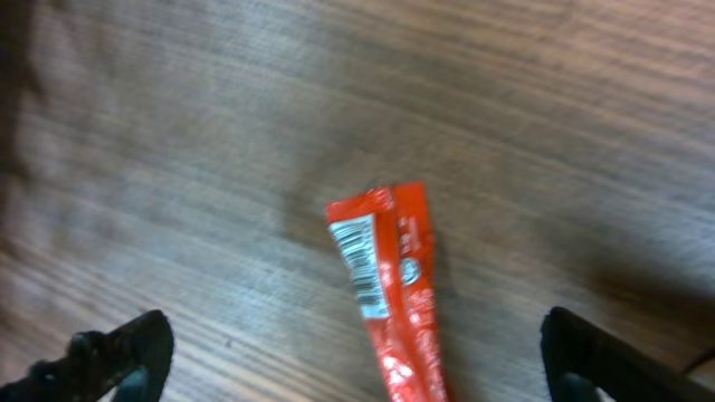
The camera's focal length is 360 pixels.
The distance from the gripper fingertips to the package at [381, 230] is what in cm? 3.2 cm
